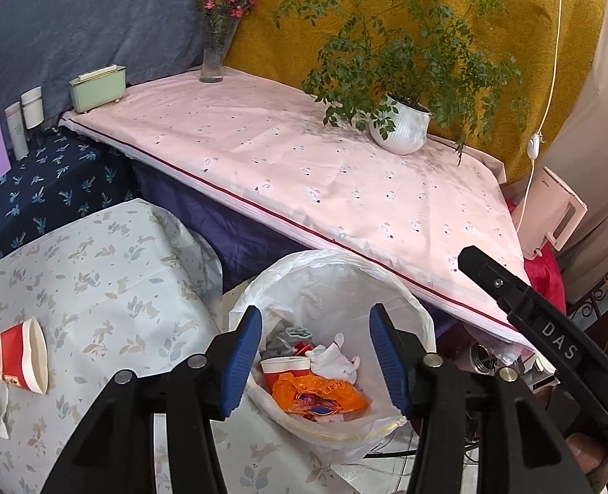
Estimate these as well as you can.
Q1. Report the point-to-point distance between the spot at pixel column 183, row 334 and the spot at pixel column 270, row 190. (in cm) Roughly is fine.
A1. 24 centimeters

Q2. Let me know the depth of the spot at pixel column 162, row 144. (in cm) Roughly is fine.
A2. 43 centimeters

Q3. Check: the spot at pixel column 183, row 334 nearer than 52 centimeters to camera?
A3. Yes

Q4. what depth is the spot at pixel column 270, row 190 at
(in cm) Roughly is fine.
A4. 39 centimeters

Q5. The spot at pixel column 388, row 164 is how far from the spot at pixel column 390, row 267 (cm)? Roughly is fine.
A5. 32 centimeters

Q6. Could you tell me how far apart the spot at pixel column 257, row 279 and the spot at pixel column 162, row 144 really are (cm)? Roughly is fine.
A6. 34 centimeters

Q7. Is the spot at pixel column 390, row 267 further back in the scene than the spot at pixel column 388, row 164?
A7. No

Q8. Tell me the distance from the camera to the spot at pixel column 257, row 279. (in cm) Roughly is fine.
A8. 31 centimeters

